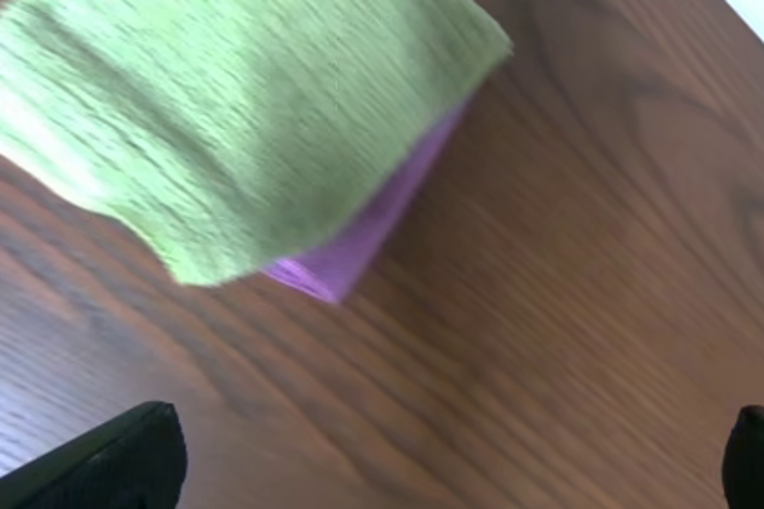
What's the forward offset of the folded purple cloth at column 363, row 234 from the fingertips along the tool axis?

15.6 centimeters.

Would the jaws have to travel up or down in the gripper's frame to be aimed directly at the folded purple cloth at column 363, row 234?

Down.

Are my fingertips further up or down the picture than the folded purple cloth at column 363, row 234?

Down.

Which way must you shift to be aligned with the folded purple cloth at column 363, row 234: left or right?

Left.

